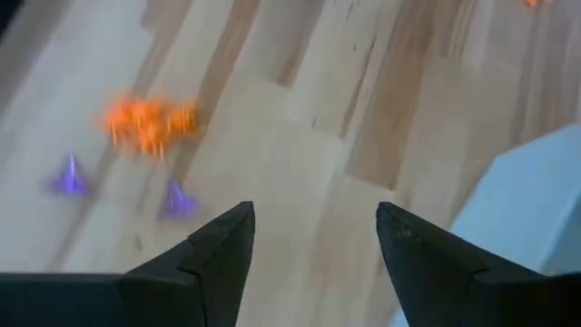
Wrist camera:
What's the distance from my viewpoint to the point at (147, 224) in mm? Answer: I'd say 176 millimeters.
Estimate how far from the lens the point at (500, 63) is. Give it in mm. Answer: The depth is 235 millimeters.
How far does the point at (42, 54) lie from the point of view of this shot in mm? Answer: 185 millimeters, roughly.
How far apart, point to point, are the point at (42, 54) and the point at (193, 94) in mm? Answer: 97 millimeters or so.
